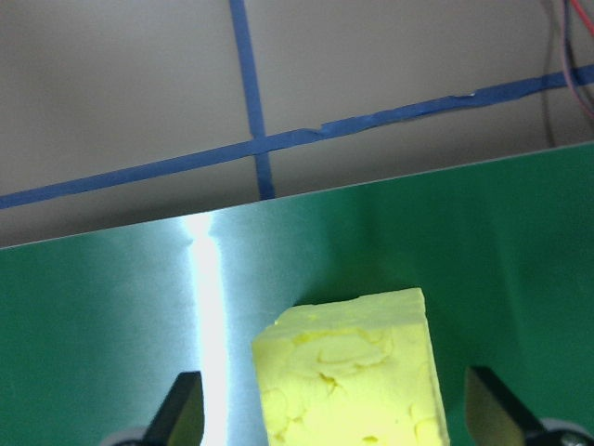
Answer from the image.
In camera coordinates, the surface at (503, 321) has a depth of 181 millimeters.
The straight-line distance between the surface at (503, 321) and the surface at (347, 33) is 186 millimeters.
In this image, the depth of the surface at (382, 408) is roughly 141 millimeters.
The image puts the surface at (347, 33) at a depth of 262 millimeters.
The surface at (482, 346) is at a depth of 183 millimeters.
